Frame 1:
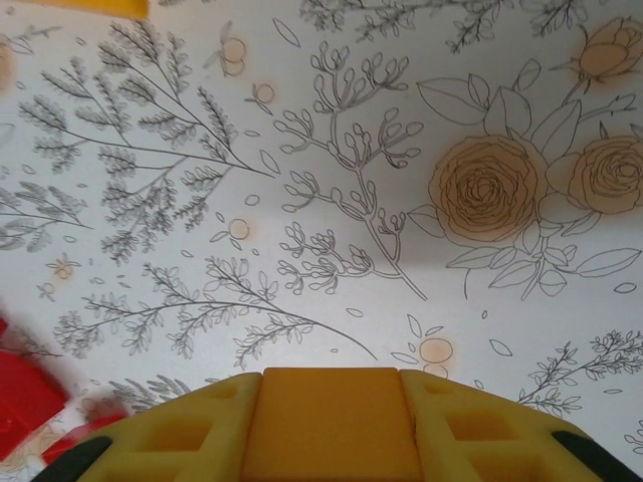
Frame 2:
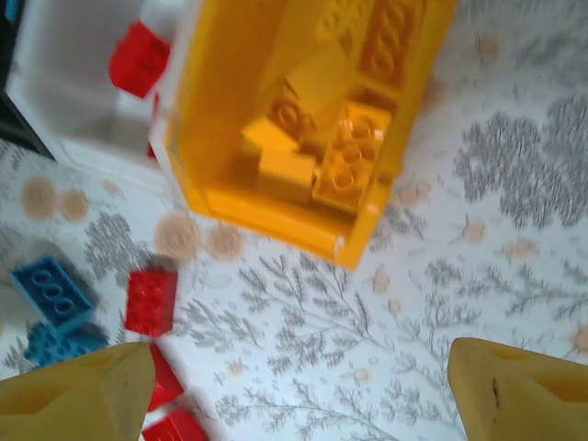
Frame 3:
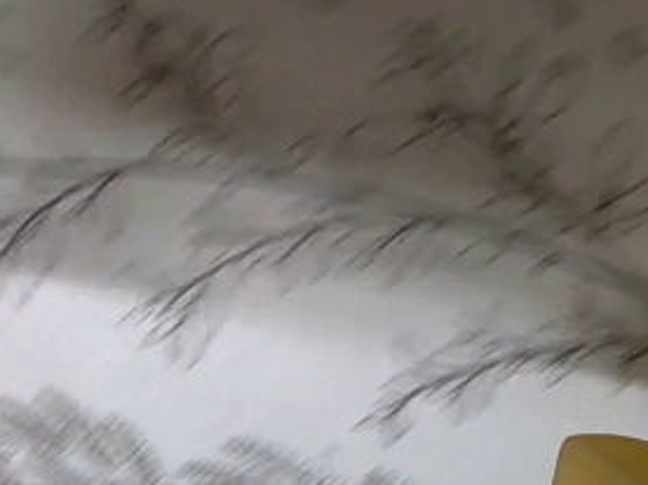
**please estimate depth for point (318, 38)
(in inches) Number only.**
3.9

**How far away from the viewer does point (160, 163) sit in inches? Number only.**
4.2

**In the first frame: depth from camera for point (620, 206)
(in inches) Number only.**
5.2

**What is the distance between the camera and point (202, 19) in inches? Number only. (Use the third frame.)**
3.9

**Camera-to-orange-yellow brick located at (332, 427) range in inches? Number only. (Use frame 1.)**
3.0

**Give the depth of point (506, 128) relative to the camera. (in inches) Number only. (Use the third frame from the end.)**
5.3

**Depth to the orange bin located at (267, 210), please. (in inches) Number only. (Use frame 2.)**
8.7

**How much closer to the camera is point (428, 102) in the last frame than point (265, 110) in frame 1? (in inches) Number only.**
2.0

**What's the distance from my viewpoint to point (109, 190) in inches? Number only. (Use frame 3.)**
4.3

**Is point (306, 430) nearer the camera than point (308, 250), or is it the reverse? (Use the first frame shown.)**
point (306, 430)

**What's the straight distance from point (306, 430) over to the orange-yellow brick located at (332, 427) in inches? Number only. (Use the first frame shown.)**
0.2

